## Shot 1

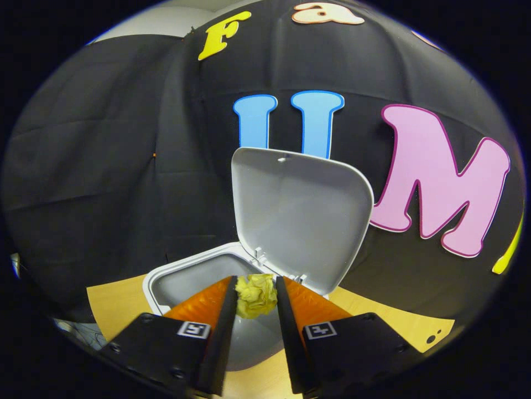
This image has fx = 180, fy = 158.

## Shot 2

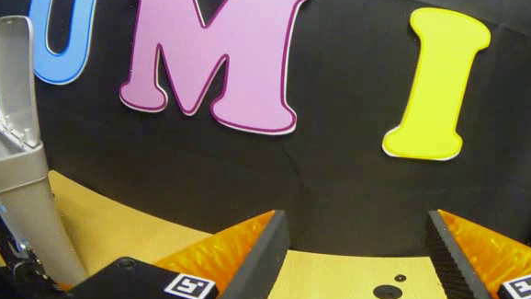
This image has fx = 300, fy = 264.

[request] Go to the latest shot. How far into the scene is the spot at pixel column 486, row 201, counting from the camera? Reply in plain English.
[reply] From where the picture was taken, the spot at pixel column 486, row 201 is about 51.1 centimeters away.
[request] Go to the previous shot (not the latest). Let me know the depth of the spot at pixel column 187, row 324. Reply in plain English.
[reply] The camera sees the spot at pixel column 187, row 324 at a depth of 5.7 centimeters.
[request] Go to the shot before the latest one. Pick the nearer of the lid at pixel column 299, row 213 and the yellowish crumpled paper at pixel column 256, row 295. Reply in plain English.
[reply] Comparing the lid at pixel column 299, row 213 and the yellowish crumpled paper at pixel column 256, row 295, the smaller distance from the camera belongs to the yellowish crumpled paper.
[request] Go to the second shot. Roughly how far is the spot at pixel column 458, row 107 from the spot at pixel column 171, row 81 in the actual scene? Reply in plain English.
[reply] The estimated distance from the spot at pixel column 171, row 81 to the spot at pixel column 458, row 107 is 53.0 centimeters.
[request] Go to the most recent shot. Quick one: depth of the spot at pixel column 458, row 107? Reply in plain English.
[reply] The estimated depth of the spot at pixel column 458, row 107 from the camera is 43.9 centimeters.
